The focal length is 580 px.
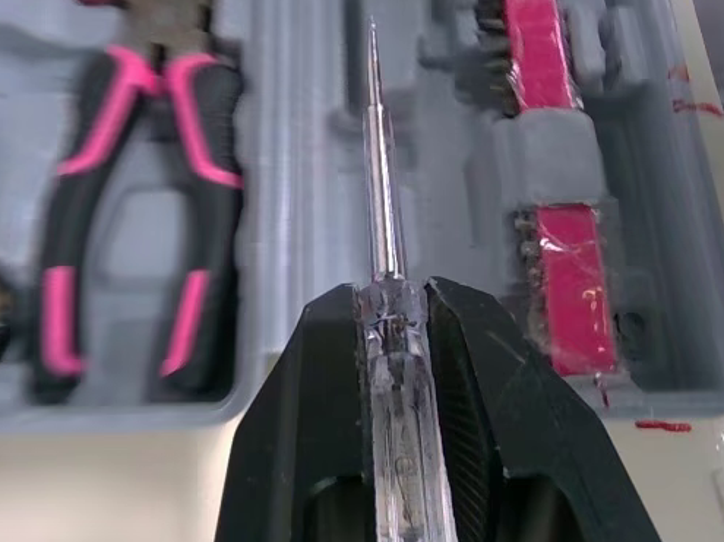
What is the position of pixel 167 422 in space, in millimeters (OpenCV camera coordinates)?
(-46, 36, 137)

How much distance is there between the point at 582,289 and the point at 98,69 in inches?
5.81

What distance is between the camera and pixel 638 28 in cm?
17.9

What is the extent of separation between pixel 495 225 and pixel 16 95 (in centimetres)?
14.5

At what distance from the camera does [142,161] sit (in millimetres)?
169

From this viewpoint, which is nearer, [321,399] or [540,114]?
[321,399]

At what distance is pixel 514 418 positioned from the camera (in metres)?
0.065

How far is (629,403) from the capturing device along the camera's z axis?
0.470ft

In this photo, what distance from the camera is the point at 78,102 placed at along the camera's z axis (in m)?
0.158

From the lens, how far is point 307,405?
6.7 centimetres

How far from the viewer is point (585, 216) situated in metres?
0.159

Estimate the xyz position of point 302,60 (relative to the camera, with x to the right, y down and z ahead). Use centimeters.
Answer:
(-1.7, -6.1, 16.5)

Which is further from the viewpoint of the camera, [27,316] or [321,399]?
[27,316]

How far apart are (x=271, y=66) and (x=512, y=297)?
0.095 metres

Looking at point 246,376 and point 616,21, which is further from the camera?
point 616,21

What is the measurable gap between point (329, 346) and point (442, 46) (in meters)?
0.139

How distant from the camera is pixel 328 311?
89 millimetres

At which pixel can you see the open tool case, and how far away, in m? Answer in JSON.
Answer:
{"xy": [280, 111], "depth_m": 0.160}
